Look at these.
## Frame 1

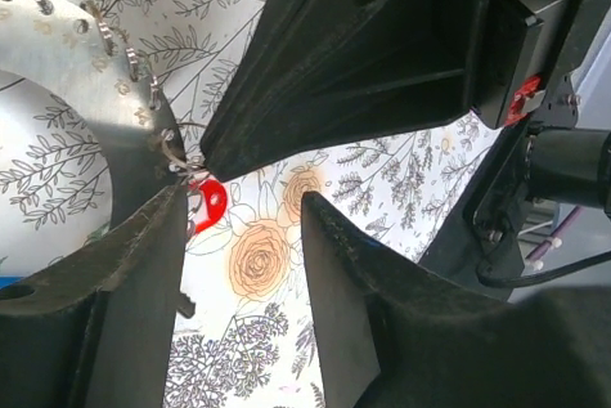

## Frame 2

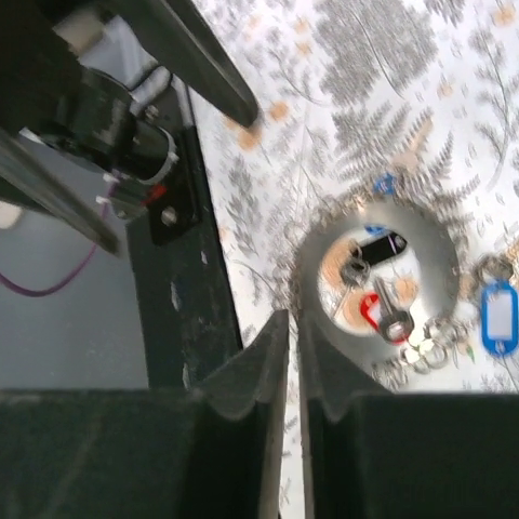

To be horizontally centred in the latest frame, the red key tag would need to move left.
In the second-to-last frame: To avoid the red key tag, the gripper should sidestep right.
